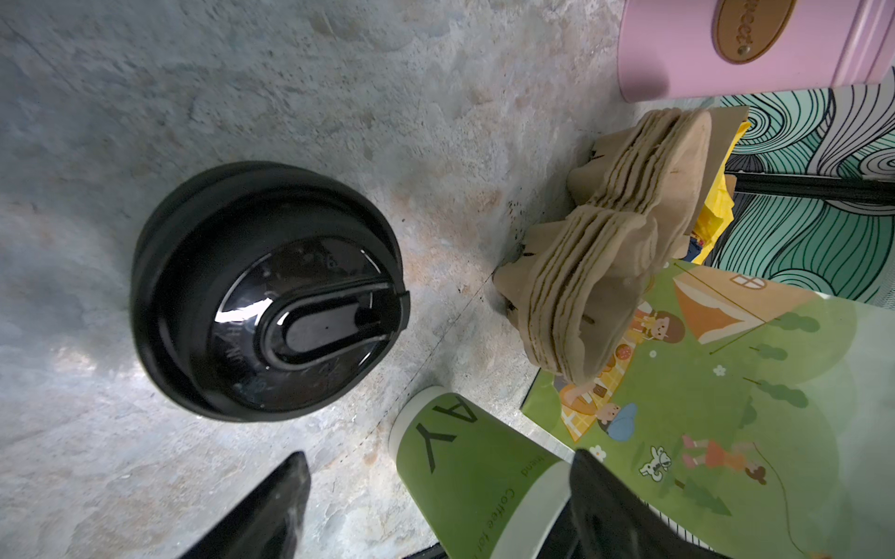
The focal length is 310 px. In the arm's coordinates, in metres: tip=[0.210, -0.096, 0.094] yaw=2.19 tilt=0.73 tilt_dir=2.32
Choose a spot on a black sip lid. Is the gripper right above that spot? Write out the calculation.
Black sip lid: pixel (271, 299)
Going straight down, the gripper lands at: (356, 384)
Error right in the picture ≈ -0.027 m
Error up in the picture ≈ 0.045 m
Picture right, in the arm's axes = (cos(yaw), sin(yaw)) = (cos(2.19), sin(2.19)) = (-0.580, 0.814)
Picture up, in the arm's axes = (-sin(yaw), cos(yaw)) = (-0.814, -0.580)
Move = error right * picture right + error up * picture up = -0.027 * (-0.580, 0.814) + 0.045 * (-0.814, -0.580) = (-0.021, -0.048) m
New position = tip + move = (0.210, -0.096) + (-0.021, -0.048) = (0.189, -0.144) m
Distance to move = sqrt((-0.021)^2 + (-0.048)^2) = 0.052 m
Lined up (within 0.02 m)? 0.052 >= 0.02, so no
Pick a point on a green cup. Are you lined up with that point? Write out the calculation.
Green cup: pixel (486, 484)
Going straight down, the gripper lands at: (356, 384)
Error right in the picture ≈ 0.050 m
Error up in the picture ≈ -0.068 m
Picture right, in the arm's axes = (cos(yaw), sin(yaw)) = (cos(2.19), sin(2.19)) = (-0.580, 0.814)
Picture up, in the arm's axes = (-sin(yaw), cos(yaw)) = (-0.814, -0.580)
Move = error right * picture right + error up * picture up = 0.050 * (-0.580, 0.814) + (-0.068) * (-0.814, -0.580) = (0.026, 0.080) m
New position = tip + move = (0.210, -0.096) + (0.026, 0.080) = (0.236, -0.016) m
Distance to move = sqrt(0.026^2 + 0.080^2) = 0.084 m
Lined up (within 0.02 m)? 0.084 >= 0.02, so no
